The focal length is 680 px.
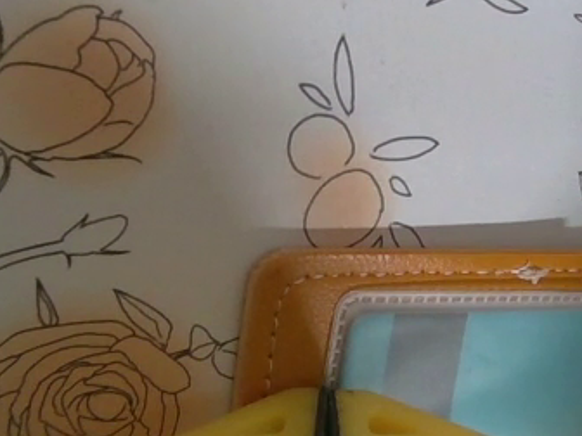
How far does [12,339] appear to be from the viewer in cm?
7.9

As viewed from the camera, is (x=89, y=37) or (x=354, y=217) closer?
(x=89, y=37)

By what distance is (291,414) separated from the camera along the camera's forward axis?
8.3cm

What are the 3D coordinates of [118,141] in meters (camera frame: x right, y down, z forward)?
(-0.020, -0.009, 0.078)

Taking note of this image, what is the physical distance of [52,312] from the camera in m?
0.080

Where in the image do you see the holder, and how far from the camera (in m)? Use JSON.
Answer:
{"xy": [283, 312], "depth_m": 0.091}

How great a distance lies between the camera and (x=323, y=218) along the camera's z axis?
92mm

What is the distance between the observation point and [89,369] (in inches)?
3.29

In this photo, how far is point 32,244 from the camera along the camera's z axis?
0.251ft

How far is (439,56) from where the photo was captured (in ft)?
0.306

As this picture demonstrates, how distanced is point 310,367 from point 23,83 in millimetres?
52

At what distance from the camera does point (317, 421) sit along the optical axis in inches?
3.21

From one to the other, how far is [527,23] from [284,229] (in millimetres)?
48

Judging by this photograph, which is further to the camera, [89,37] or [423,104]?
[423,104]

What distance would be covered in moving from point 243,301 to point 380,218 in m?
0.023

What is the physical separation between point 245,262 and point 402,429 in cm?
2.8

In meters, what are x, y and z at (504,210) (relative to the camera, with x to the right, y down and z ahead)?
(0.034, -0.001, 0.106)
